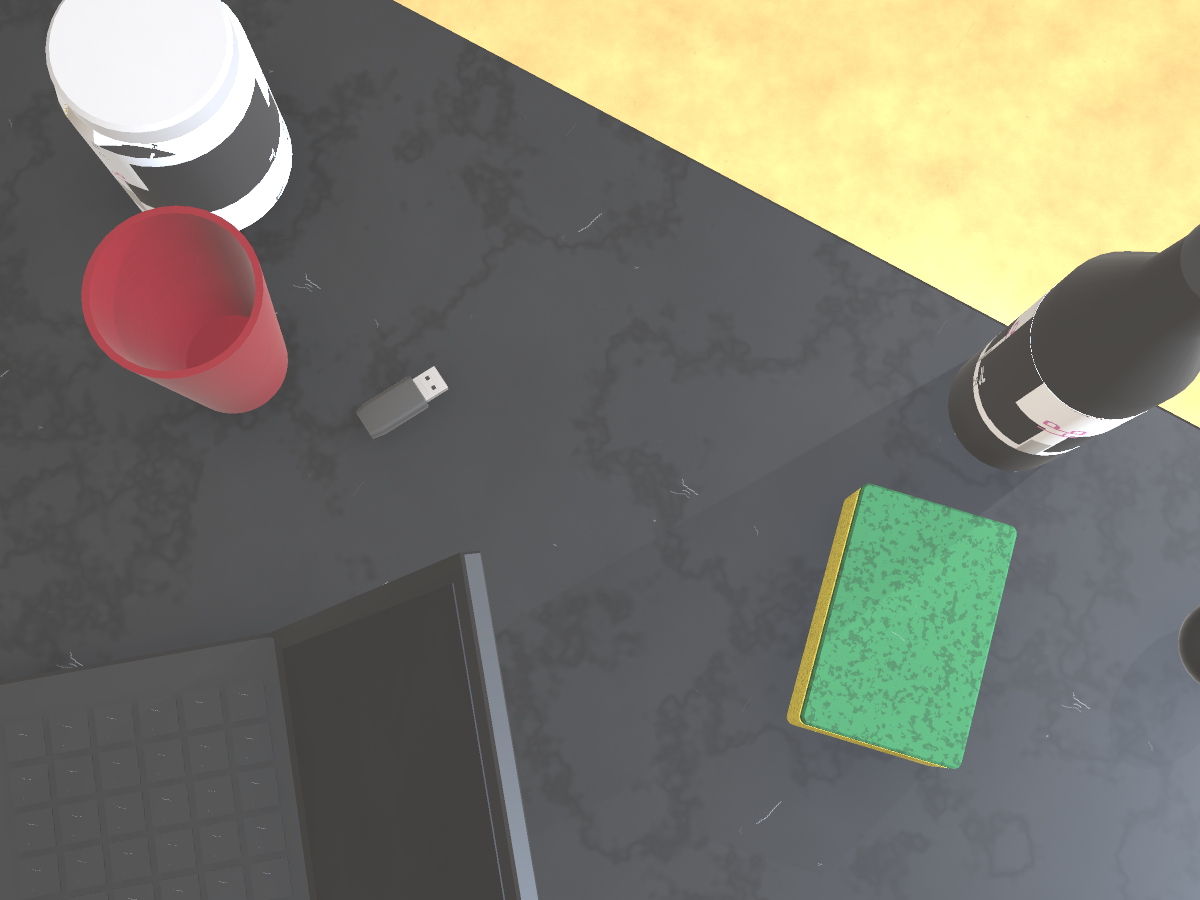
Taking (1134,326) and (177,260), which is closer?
(1134,326)

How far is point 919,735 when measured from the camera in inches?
23.30

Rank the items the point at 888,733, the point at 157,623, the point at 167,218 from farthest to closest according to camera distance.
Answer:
1. the point at 157,623
2. the point at 888,733
3. the point at 167,218

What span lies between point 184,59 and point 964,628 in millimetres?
394

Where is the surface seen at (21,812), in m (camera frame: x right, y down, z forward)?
(-0.246, 0.154, 0.601)

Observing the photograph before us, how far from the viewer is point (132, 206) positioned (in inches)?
26.20

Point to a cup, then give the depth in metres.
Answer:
(186, 308), 0.628 metres

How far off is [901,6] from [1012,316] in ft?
1.058

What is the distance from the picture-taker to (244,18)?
0.685 m

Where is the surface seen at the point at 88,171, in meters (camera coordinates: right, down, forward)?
(-0.242, -0.132, 0.668)

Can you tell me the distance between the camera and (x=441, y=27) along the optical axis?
689mm

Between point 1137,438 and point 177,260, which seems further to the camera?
point 1137,438

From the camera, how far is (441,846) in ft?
1.611

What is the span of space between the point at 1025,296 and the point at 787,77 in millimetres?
305

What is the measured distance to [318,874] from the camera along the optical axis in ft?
1.927

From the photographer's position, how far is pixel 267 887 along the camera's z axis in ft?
1.961

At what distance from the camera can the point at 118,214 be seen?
2.180 feet

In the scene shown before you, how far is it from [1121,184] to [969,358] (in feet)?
2.531

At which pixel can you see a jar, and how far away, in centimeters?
(172,103), 54.9 centimeters
